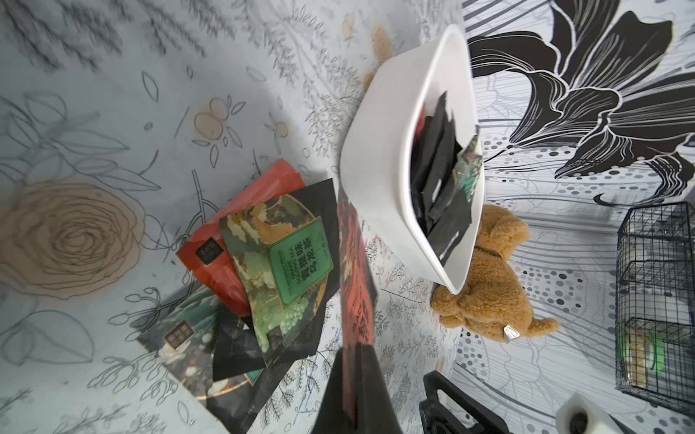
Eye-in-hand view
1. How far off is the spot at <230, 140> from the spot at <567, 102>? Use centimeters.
roughly 58.6 centimeters
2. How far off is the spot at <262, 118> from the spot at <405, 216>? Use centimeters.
roughly 10.2 centimeters
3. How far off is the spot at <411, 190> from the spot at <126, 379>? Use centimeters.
roughly 18.4 centimeters
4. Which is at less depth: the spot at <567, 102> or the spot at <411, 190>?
the spot at <411, 190>
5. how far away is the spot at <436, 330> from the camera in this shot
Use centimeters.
roughly 48.9 centimeters
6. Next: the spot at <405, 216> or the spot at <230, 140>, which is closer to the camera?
the spot at <230, 140>
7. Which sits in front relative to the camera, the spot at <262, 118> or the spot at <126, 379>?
the spot at <126, 379>
